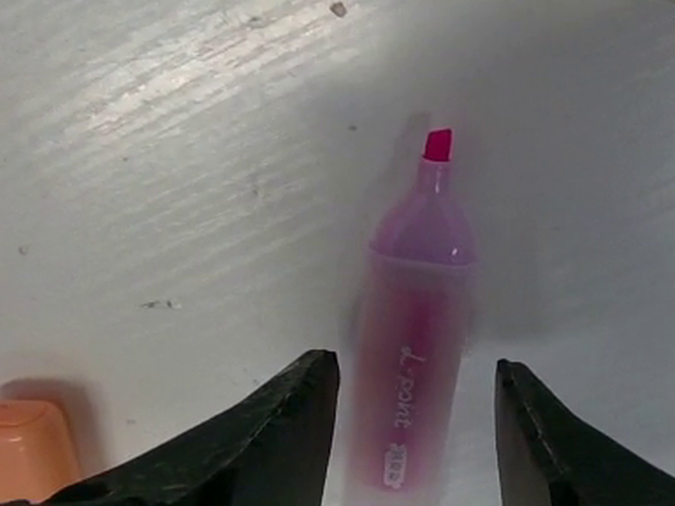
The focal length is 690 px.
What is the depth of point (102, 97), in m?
0.139
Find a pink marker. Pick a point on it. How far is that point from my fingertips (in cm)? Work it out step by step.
Where the fingertips would meet: pixel (411, 371), depth ≈ 14.9 cm
Pink marker: pixel (422, 248), depth ≈ 14.4 cm
Ahead = object depth - fingertip depth = 14.4 - 14.9 = -0.5 cm
Right of the fingertips ≈ 0.3 cm
Down from the fingertips ≈ -2.6 cm
Straight-line distance = sqrt(ahead^2 + right^2 + down^2) = sqrt((-0.5)^2 + 0.3^2 + (-2.6)^2) = 2.7 cm
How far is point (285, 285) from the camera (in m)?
0.156
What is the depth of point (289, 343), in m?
0.162
